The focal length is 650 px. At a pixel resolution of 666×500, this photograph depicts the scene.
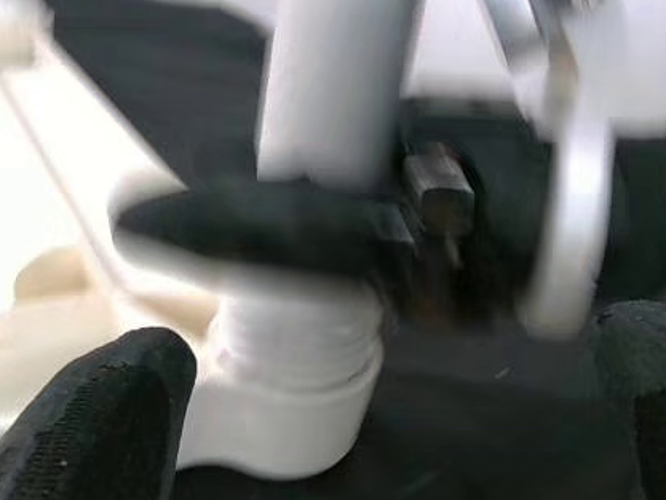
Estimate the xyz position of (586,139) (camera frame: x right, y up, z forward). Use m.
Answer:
(0.053, 0.023, 0.136)

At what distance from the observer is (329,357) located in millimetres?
186

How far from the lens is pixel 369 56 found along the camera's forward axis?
0.471ft

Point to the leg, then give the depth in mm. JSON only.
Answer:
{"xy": [348, 31], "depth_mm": 142}

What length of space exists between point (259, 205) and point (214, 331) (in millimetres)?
65

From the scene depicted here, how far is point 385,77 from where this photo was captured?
0.15 meters

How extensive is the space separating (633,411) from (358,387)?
0.12m

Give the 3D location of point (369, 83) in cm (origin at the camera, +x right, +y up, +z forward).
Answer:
(0.8, 3.7, 14.5)

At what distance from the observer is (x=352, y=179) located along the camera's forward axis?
153 millimetres

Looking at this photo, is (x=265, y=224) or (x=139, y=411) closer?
(x=139, y=411)

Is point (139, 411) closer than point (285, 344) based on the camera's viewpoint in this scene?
Yes

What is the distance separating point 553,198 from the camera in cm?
13.7

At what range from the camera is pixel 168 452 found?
9.0cm

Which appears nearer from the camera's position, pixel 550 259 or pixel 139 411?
pixel 139 411

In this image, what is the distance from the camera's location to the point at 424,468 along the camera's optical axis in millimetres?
210

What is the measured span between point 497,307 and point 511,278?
0.034 feet

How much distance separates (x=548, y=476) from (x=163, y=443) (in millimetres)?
182

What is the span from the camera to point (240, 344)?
187mm
